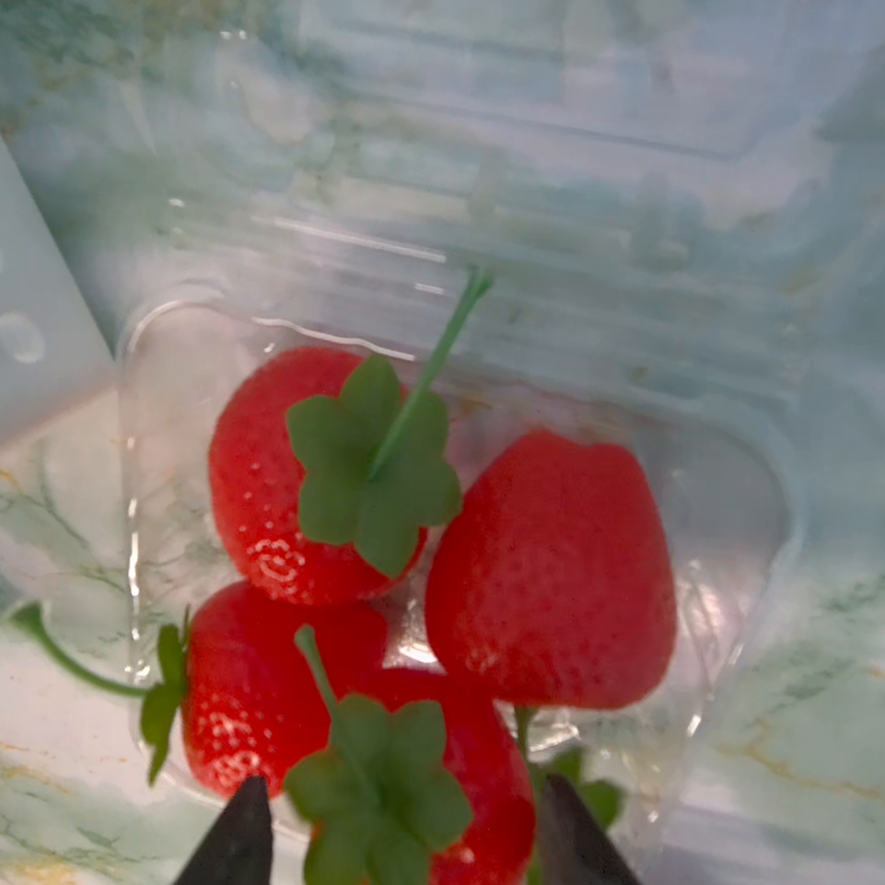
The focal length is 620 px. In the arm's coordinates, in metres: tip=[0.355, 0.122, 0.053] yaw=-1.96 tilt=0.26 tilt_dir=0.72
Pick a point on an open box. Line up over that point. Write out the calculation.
Open box: pixel (751, 511)
Spot straight below the gripper: (380, 814)
Offset right in the picture ≈ 0.057 m
Offset up in the picture ≈ 0.035 m
Picture right, in the arm's axes = (cos(yaw), sin(yaw)) = (cos(-1.96), sin(-1.96)) = (-0.379, -0.925)
Picture up, in the arm's axes = (-sin(yaw), cos(yaw)) = (0.925, -0.379)
Move = offset right × picture right + offset up × picture up = 0.057 × (-0.379, -0.925) + 0.035 × (0.925, -0.379) = (0.011, -0.066) m
Goal = tip + move = (0.355, 0.122) + (0.011, -0.066) = (0.366, 0.056) m
Length of the move = √(0.011² + (-0.066)²) = 0.067 m
Lined up already (within 0.02 m)? 0.067 ≥ 0.02, so no
